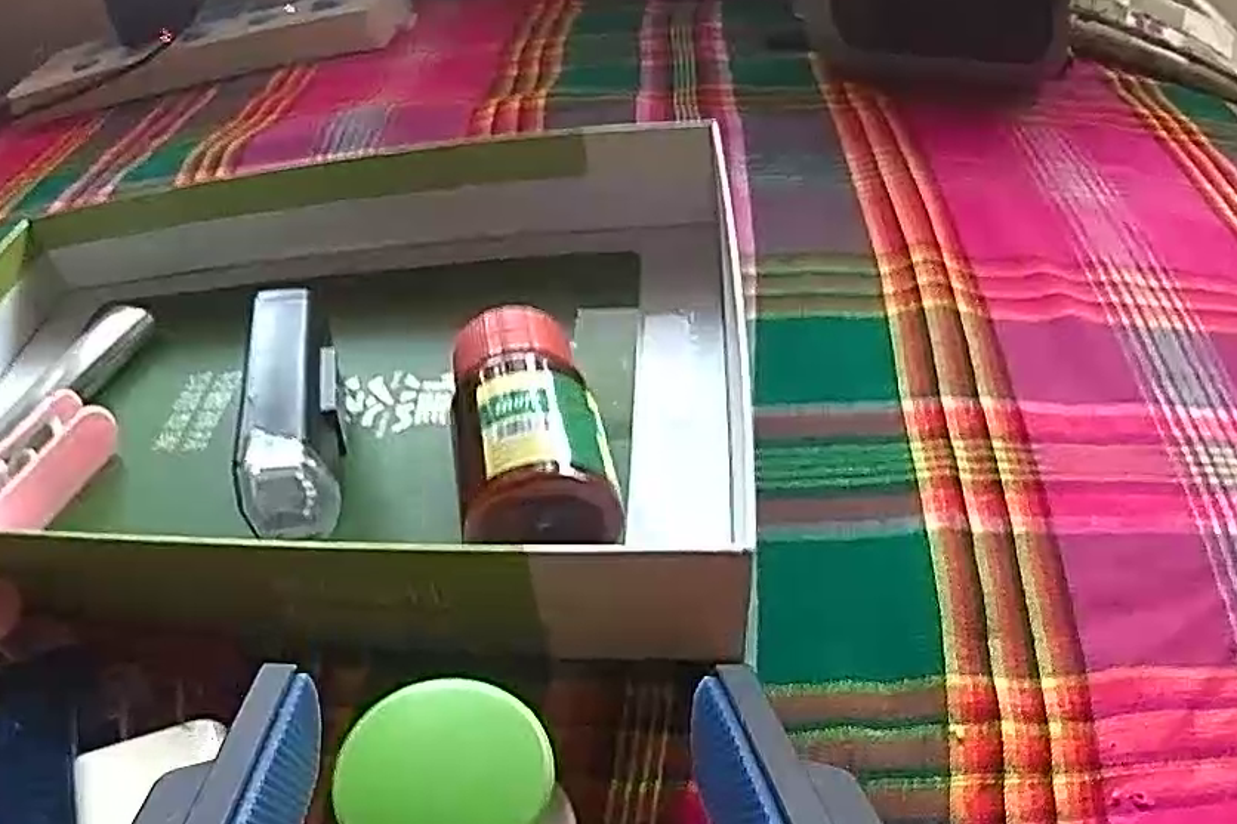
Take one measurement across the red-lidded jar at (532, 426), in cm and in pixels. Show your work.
Real size ≈ 3.0 cm
Opposite edges: (453, 435), (600, 419)
Apparent size = sqrt((600 - 453)^2 + (435 - 419)^2) = 148 px
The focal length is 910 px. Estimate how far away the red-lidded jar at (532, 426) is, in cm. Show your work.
Distance from the camera = focal length * real size / apparent size = 910 * 3.0 / 148 = 18.4 cm
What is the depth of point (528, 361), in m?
0.188
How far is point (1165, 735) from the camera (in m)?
0.132
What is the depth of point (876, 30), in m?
0.310
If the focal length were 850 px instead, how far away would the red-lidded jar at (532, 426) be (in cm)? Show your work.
Distance from the camera = focal length * real size / apparent size = 850 * 3.0 / 148 = 17.2 cm
